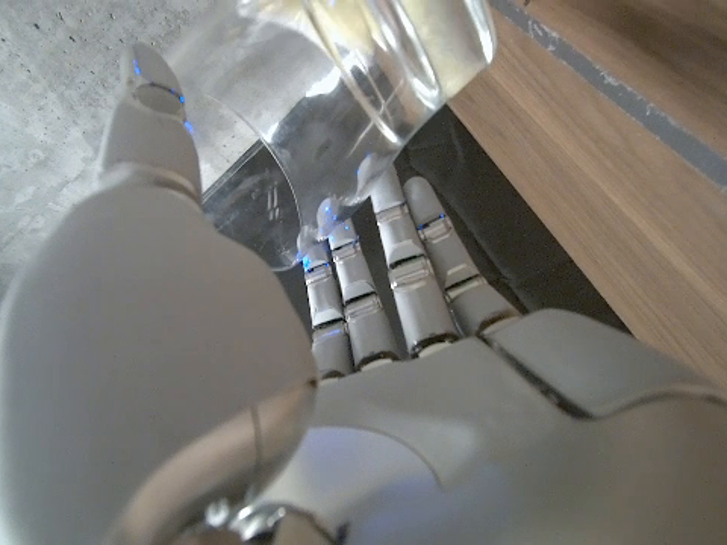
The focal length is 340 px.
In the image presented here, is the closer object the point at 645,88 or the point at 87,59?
the point at 645,88

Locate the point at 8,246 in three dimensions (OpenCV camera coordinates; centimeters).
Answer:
(-108.6, -7.5, 90.6)

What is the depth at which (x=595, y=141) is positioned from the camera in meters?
0.304

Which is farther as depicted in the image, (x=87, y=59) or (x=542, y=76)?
(x=87, y=59)

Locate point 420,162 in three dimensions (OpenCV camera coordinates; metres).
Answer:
(0.094, -0.177, 0.613)

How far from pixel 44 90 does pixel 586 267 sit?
1.076 metres

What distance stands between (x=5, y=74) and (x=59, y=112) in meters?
0.104

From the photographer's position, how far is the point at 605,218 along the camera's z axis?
352mm

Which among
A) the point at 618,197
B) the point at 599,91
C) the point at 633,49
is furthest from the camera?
the point at 618,197

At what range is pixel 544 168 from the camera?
411mm

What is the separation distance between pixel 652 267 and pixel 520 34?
21.9cm

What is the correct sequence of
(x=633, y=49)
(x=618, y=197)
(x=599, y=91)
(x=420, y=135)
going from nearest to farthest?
(x=633, y=49), (x=599, y=91), (x=618, y=197), (x=420, y=135)

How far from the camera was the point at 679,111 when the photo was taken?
22.0 cm

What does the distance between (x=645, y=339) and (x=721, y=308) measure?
0.142 m

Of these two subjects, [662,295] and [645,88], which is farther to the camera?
[662,295]

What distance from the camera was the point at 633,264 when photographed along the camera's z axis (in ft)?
1.144

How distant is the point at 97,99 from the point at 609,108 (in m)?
0.975

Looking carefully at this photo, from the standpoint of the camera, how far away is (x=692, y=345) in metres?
0.327

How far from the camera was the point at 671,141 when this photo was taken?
9.29 inches

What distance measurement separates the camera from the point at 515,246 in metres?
0.495

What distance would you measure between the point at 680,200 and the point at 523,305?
0.225 m

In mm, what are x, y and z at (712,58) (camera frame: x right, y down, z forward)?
(167, -95, 188)

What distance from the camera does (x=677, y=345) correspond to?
0.350m
